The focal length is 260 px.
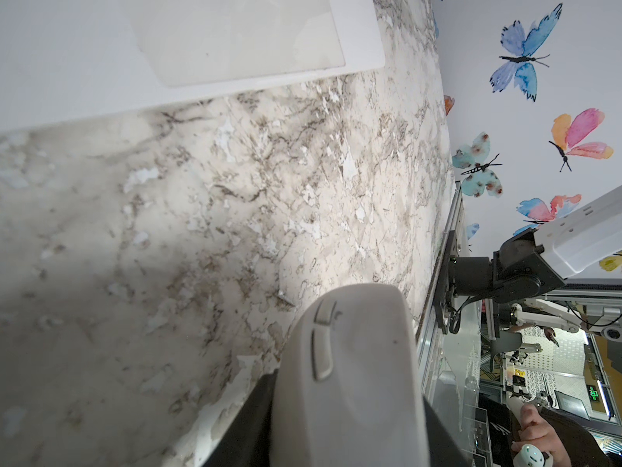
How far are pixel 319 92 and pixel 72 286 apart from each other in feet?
0.51

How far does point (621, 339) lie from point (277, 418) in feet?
3.42

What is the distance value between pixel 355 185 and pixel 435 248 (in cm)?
27.0

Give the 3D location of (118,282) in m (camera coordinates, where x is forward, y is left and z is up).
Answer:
(0.083, 0.057, -0.014)

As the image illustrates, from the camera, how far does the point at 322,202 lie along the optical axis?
0.552 feet

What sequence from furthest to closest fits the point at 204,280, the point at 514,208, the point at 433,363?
the point at 514,208 → the point at 433,363 → the point at 204,280

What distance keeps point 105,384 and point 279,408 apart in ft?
0.17

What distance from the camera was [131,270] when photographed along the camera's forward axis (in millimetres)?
86

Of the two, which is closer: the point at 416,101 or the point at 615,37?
the point at 416,101

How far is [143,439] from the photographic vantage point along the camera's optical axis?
85 mm

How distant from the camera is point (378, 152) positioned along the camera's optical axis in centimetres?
24.7

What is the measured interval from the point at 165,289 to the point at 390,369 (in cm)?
7.6

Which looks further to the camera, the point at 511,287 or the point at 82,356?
the point at 511,287

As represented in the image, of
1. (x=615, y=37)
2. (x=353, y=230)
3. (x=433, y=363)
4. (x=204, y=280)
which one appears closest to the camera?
(x=204, y=280)

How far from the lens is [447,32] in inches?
21.07

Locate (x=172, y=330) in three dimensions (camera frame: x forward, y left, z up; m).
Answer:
(0.094, 0.047, -0.031)

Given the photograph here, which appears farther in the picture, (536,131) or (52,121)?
(536,131)

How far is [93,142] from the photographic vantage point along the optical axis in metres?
0.08

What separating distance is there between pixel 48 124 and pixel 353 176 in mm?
166

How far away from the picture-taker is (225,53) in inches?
4.23

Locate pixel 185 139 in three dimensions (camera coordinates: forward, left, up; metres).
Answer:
(0.101, 0.045, 0.032)

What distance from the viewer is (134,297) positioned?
8.6cm

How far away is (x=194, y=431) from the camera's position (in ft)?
0.32
